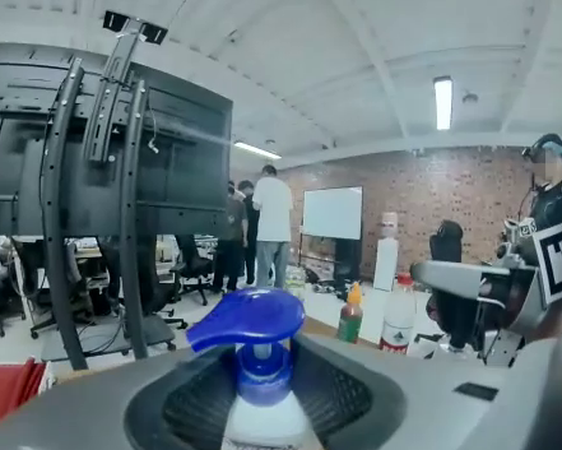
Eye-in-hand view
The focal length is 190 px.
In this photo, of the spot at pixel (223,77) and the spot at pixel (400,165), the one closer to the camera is the spot at pixel (223,77).
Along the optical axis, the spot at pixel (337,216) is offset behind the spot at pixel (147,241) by 2.51 metres.
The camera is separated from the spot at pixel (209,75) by 2.10 metres.
